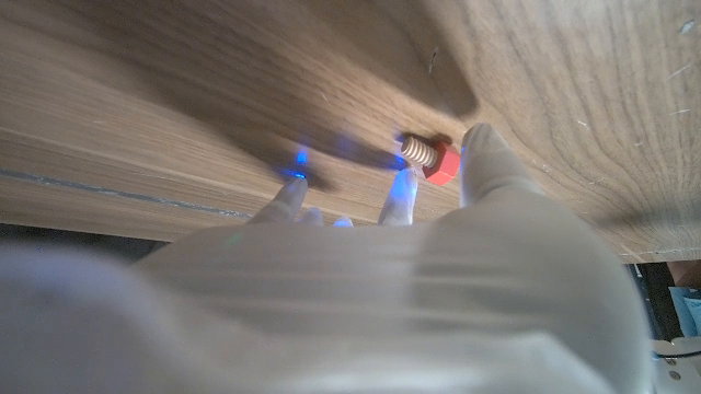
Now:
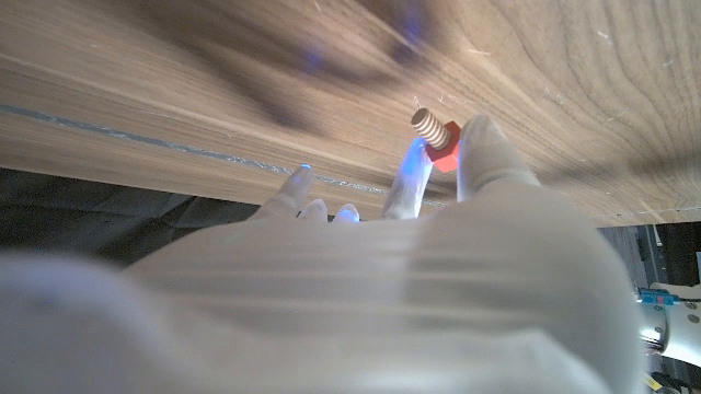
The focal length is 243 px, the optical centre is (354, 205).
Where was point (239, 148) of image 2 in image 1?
[234, 203]
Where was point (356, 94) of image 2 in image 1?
[356, 162]
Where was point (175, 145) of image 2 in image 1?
[167, 200]
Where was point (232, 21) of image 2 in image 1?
[241, 106]
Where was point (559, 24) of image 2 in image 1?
[544, 115]
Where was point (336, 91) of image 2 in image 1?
[337, 160]
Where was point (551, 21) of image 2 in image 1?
[537, 112]
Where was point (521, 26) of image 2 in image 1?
[511, 116]
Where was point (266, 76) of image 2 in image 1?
[269, 147]
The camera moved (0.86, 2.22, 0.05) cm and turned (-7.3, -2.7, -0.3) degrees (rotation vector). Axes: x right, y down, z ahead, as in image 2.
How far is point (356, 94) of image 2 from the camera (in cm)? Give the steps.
Match in image 1: (356, 162)
Lens distortion: small, but non-square pixels can throw off triangulation
Estimated depth ≈ 17.9 cm
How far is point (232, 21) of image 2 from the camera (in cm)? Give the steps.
Match in image 1: (241, 106)
Lens distortion: small, but non-square pixels can throw off triangulation
Estimated depth ≈ 12.6 cm
